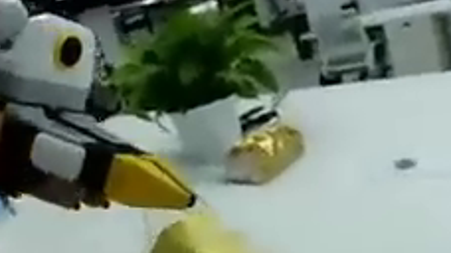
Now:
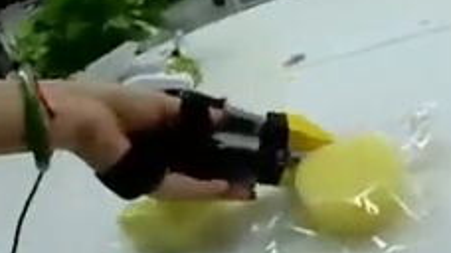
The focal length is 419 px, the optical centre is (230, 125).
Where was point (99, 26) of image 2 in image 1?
[212, 74]
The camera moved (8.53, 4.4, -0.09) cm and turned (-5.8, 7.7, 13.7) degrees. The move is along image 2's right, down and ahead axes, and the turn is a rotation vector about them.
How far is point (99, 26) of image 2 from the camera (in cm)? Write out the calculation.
In image 1: (212, 74)
Lens distortion: too large to triangulate
Depth ≈ 83.8 cm
